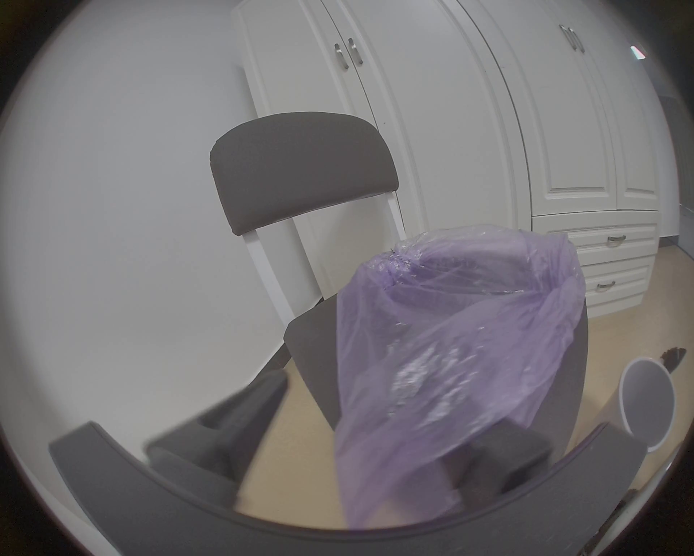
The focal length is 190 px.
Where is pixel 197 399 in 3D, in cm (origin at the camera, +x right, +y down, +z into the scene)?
(-50.2, 40.5, 45.6)

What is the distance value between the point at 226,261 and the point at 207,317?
220 millimetres

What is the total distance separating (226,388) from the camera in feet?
1.838

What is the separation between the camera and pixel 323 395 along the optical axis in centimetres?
17.3

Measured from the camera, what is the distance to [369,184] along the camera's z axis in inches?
14.88

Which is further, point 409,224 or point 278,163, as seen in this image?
point 409,224

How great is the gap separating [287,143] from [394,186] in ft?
0.862

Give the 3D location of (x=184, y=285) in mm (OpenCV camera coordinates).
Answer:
(-532, 22, 496)

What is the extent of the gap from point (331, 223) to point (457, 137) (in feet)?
1.567

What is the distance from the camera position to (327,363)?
202mm

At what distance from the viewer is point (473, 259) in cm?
23.6

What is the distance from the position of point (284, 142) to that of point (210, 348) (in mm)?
666

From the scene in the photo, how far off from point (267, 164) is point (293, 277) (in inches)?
24.60

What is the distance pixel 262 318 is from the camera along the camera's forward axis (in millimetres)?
765

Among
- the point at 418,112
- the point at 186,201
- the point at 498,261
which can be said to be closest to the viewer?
the point at 498,261

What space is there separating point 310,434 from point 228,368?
37.8 cm

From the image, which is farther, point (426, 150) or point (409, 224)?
point (409, 224)

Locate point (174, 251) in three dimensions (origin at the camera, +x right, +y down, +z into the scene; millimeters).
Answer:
(-551, -86, 464)

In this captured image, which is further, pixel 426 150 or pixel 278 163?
pixel 426 150

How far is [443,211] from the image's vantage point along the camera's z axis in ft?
1.626

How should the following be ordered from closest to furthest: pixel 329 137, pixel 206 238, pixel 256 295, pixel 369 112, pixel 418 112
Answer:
pixel 329 137 < pixel 418 112 < pixel 369 112 < pixel 206 238 < pixel 256 295

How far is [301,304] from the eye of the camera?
3.166 ft

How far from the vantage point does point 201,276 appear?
0.554 m
